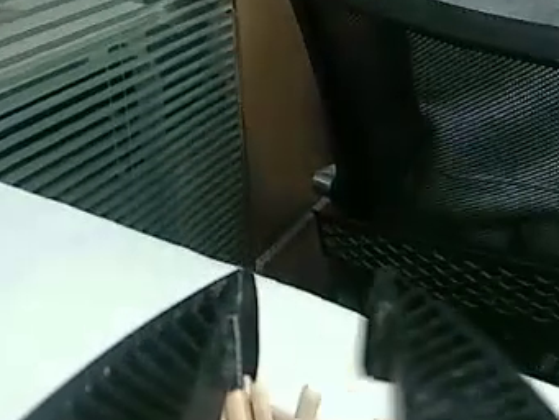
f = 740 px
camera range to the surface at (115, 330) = 49.2 centimetres
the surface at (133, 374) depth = 10.3 centimetres
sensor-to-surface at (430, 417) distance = 9.5 centimetres
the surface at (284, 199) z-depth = 133.6 centimetres
